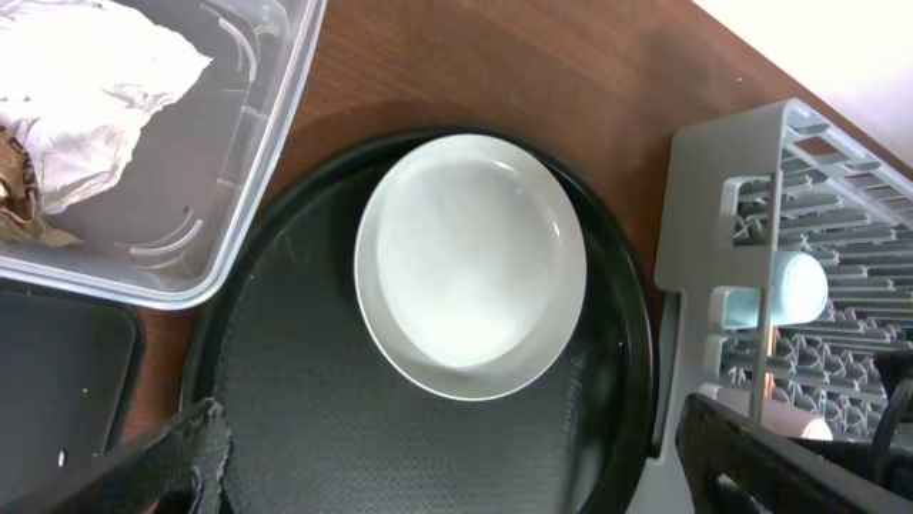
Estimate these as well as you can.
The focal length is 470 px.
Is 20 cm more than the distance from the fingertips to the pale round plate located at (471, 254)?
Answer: nope
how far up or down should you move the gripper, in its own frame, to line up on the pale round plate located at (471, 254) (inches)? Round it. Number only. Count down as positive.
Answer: 3
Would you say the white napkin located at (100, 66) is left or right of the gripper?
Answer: left
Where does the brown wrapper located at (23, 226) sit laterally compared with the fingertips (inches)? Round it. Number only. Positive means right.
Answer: -7
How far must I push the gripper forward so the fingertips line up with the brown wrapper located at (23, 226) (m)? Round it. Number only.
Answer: 0.12
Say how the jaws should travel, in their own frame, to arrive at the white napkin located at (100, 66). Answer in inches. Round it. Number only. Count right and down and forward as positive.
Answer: (-7, -2, 7)
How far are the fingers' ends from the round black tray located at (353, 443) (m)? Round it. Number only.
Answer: 0.23
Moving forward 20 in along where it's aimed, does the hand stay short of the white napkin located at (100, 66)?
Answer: nope
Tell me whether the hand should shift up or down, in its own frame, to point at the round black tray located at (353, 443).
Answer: down
